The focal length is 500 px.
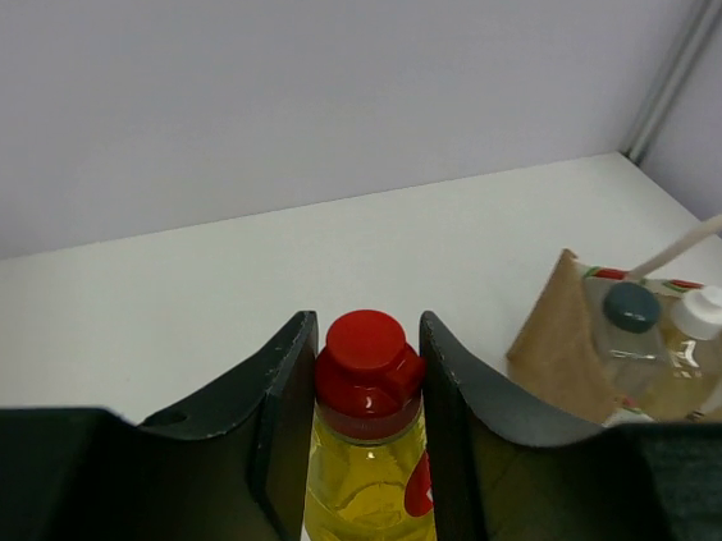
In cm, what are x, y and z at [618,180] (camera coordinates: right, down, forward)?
(38.4, -13.4, 73.7)

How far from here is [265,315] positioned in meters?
0.532

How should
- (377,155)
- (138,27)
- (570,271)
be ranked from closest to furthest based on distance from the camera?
(570,271) → (138,27) → (377,155)

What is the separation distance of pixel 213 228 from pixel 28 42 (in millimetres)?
264

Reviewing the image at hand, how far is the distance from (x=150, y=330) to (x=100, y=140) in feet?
0.660

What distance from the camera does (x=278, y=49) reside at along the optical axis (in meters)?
0.495

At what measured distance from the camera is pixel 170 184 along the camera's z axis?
0.569 metres

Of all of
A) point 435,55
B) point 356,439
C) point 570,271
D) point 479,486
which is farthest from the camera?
point 435,55

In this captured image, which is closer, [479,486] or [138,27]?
[479,486]

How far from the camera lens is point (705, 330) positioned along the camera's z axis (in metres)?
0.333

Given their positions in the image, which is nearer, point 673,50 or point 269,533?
point 269,533

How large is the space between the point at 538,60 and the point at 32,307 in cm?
64.7

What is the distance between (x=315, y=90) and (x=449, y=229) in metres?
0.239

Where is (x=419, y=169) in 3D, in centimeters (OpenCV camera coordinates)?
(7.9, -13.8, 67.8)

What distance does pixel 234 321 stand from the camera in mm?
524

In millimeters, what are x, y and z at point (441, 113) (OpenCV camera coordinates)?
(100, -197, 621)

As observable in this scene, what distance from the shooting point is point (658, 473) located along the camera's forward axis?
31mm

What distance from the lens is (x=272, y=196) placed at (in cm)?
62.9

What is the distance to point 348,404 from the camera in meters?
0.121

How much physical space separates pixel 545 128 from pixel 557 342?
16.11 inches

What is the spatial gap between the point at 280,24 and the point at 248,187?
197 millimetres

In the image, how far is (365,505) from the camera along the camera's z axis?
0.475 ft

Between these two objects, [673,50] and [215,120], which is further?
[673,50]
